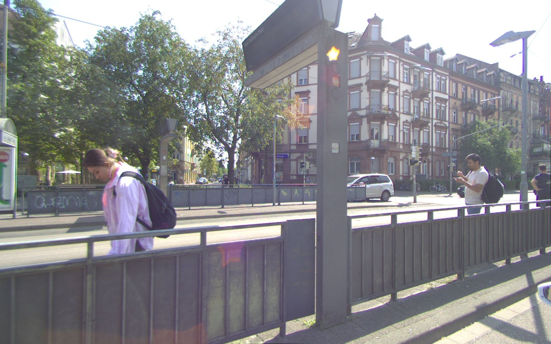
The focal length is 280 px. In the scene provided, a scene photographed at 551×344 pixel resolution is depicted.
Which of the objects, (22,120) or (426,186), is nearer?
(22,120)

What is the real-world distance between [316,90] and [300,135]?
38.4 metres

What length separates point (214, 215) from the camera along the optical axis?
10.1 m

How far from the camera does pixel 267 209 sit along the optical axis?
36.8 ft

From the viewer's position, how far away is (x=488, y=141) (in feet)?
117

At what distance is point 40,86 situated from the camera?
16.5 metres

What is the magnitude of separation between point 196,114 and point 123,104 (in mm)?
4510

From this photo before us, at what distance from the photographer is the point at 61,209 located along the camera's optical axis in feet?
30.7

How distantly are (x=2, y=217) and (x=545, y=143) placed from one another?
74376mm

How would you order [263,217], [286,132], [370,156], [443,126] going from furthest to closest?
1. [443,126]
2. [286,132]
3. [370,156]
4. [263,217]

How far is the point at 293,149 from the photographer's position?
36.1 meters

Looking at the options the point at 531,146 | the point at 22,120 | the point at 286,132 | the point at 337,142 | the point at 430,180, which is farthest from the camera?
the point at 531,146

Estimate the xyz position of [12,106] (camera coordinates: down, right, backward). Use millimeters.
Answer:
(-4025, -16502, -17558)

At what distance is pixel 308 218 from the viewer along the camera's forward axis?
9982mm

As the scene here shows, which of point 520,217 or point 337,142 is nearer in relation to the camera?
point 337,142

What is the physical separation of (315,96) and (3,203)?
10.7 metres

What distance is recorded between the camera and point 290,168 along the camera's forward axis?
3626cm

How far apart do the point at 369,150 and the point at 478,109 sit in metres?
25.8

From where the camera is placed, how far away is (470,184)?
5165 millimetres

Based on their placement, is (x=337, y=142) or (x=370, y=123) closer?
(x=337, y=142)

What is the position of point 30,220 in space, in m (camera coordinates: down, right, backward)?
(1.24, -6.85, -7.83)

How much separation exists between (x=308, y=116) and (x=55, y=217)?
30086 millimetres

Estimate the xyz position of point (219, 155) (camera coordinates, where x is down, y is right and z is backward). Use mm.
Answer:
(-1416, -4531, -22065)
